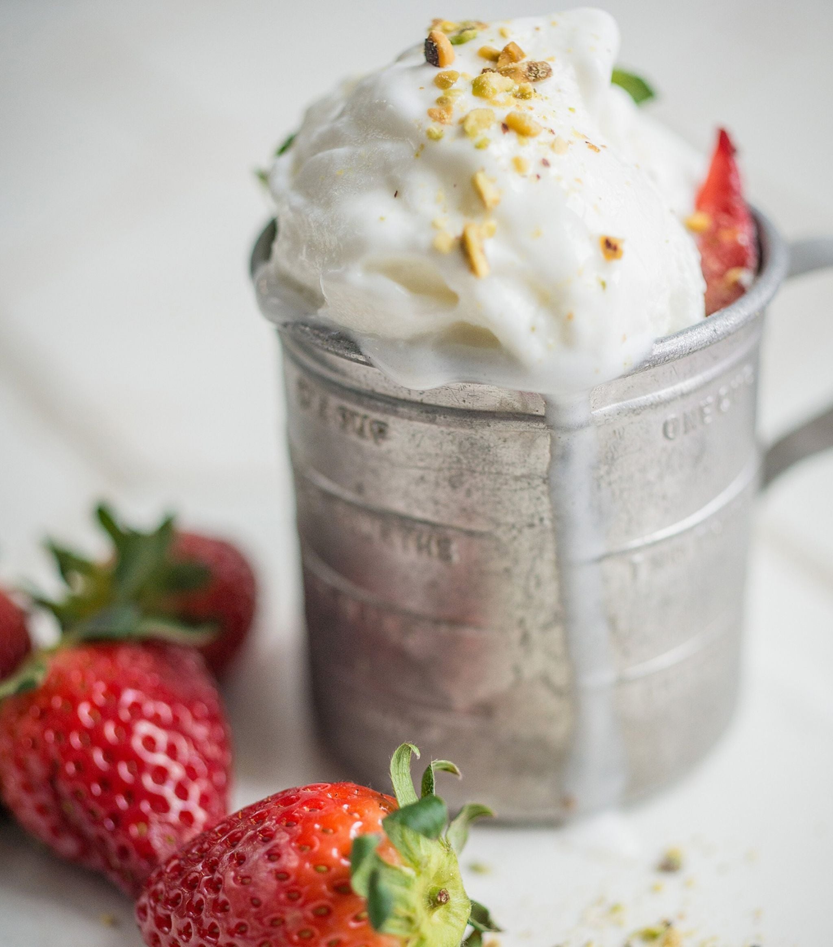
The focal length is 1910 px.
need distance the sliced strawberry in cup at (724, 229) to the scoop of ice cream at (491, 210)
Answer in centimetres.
Around 5.8 centimeters.
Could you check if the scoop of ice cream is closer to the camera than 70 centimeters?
Yes.
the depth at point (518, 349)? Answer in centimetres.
Around 27.6 centimeters.
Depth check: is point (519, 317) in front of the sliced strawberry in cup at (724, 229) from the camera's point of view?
Yes.
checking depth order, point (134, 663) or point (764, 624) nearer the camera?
The closer one is point (134, 663).
